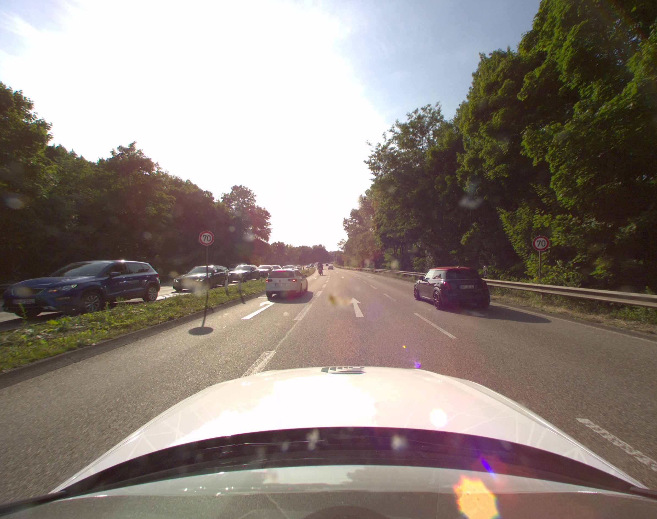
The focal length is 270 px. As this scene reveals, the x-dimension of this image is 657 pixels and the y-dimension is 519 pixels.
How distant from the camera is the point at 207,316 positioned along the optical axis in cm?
855

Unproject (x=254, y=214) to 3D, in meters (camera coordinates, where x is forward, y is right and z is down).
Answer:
(65.14, -17.71, -10.69)

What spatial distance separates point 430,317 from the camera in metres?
7.43

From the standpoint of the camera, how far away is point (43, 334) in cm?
538

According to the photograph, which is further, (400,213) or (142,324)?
(400,213)

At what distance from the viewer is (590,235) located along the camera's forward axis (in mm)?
9949

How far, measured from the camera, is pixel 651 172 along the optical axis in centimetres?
942

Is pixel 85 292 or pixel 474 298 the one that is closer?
pixel 474 298

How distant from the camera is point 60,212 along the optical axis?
17.7 metres

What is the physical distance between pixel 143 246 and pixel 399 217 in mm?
28686

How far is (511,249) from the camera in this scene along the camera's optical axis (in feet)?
54.9

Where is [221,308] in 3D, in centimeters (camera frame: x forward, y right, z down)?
(1010, -400, 183)

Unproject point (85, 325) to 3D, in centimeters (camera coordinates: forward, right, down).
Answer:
(615, -543, 147)

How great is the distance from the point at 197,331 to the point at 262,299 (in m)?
6.19

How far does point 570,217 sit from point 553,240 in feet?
6.39

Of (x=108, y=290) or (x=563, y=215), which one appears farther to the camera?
(x=563, y=215)

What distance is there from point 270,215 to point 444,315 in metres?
66.7

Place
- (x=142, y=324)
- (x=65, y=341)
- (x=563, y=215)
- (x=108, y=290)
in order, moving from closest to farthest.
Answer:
(x=65, y=341)
(x=142, y=324)
(x=108, y=290)
(x=563, y=215)

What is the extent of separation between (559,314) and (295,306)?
8592mm

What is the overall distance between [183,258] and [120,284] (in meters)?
36.5

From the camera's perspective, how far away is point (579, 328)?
19.1ft

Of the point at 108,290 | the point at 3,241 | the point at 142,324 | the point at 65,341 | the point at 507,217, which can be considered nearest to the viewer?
the point at 65,341

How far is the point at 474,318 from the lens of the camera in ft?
23.9
